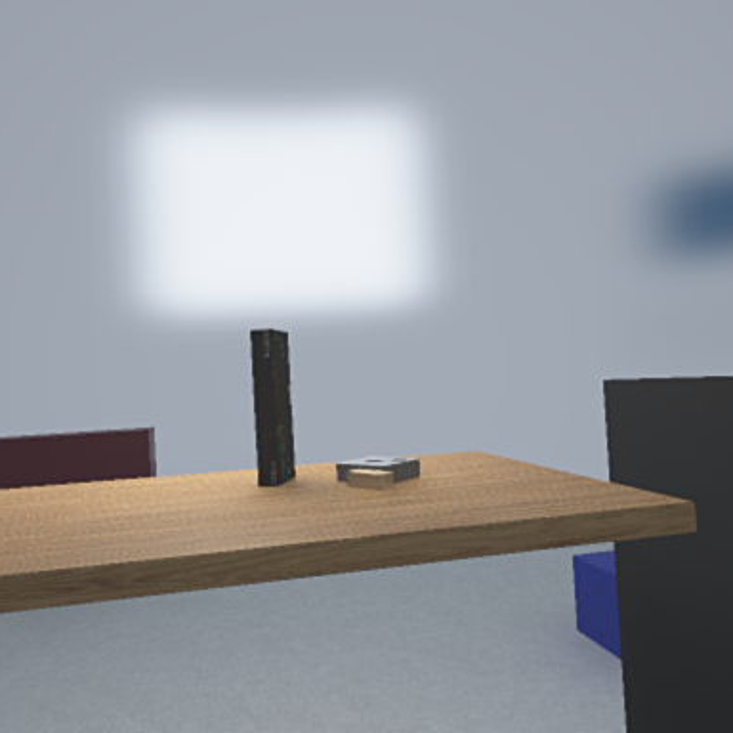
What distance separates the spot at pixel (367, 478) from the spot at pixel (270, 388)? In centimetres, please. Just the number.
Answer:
18.9
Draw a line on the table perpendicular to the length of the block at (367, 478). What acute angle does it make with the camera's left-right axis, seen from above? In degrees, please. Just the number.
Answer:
42
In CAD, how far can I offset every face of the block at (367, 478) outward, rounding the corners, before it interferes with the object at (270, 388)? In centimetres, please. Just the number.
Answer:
10.1
